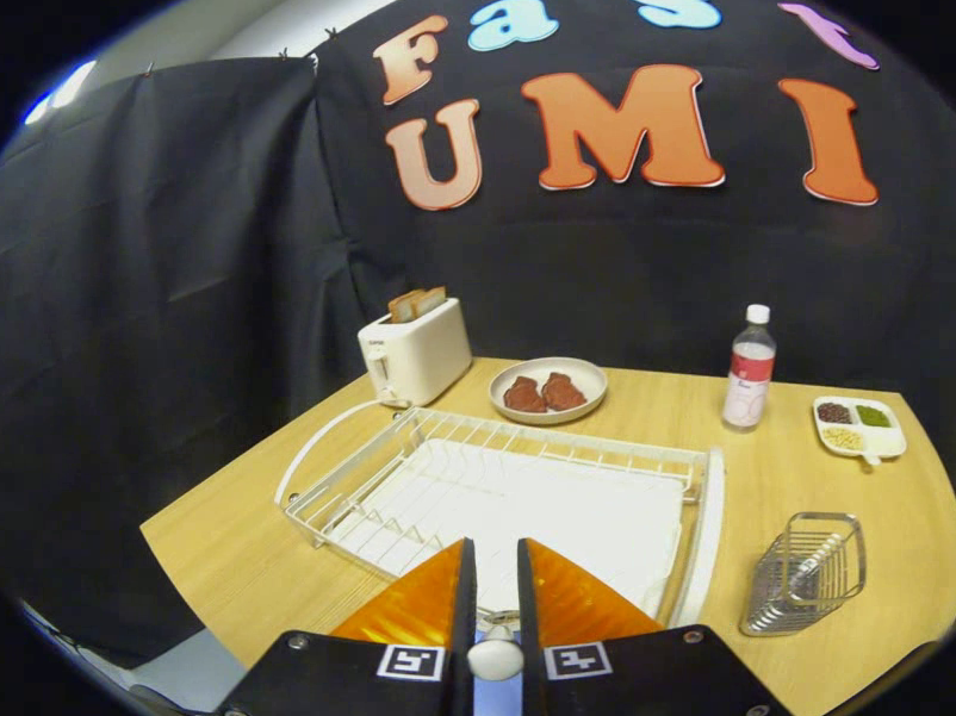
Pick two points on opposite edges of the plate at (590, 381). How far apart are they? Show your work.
Physical span ≈ 18.8 cm
Edges: (490, 396), (605, 386)
Span in the image = sqrt((605 - 490)^2 + (396 - 386)^2) = 115 px
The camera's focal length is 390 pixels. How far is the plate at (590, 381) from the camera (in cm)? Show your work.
Distance from the camera = focal length * physical span / span in the image = 390 * 18.8 / 115 = 63.8 cm
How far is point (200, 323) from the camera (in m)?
0.722
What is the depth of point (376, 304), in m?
1.015
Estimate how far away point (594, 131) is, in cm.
54.3
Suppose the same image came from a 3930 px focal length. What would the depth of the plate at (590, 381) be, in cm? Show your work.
Distance from the camera = focal length * physical span / span in the image = 3930 * 18.8 / 115 = 642.5 cm
